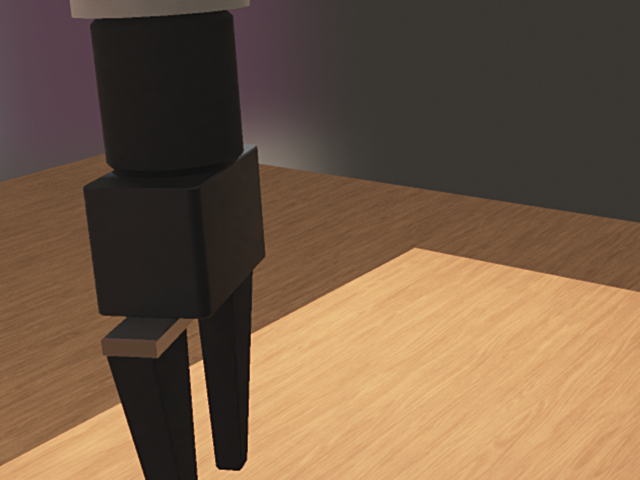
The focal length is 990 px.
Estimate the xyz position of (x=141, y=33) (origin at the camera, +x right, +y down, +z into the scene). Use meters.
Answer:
(-0.053, -0.062, 0.294)

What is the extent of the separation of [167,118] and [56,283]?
393.0cm

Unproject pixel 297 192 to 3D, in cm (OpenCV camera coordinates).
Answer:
(-12.0, -25.3, 525.5)

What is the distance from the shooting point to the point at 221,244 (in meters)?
0.316

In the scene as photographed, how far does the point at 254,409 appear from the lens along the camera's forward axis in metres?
1.153

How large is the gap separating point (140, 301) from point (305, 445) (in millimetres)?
790

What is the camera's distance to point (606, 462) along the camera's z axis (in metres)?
1.015

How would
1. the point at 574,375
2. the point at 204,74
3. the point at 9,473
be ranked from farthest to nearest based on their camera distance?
the point at 574,375 → the point at 9,473 → the point at 204,74

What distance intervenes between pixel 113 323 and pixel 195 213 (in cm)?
345.3

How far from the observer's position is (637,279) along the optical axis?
3.868 metres

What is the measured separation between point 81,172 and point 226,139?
5727mm

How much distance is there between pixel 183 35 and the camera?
296 mm

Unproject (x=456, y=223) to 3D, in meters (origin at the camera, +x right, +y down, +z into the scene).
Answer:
(0.642, -0.078, 4.636)

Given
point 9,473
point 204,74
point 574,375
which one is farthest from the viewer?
point 574,375

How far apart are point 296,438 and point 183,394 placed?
786 millimetres

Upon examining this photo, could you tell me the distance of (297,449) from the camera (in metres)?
1.064

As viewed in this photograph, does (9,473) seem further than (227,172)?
Yes

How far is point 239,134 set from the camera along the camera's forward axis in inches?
12.64

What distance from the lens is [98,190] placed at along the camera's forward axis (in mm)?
301

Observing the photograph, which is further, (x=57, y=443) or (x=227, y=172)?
(x=57, y=443)

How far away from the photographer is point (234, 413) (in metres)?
0.378

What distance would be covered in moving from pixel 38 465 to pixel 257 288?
288.5 cm

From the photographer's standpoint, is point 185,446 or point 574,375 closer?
point 185,446
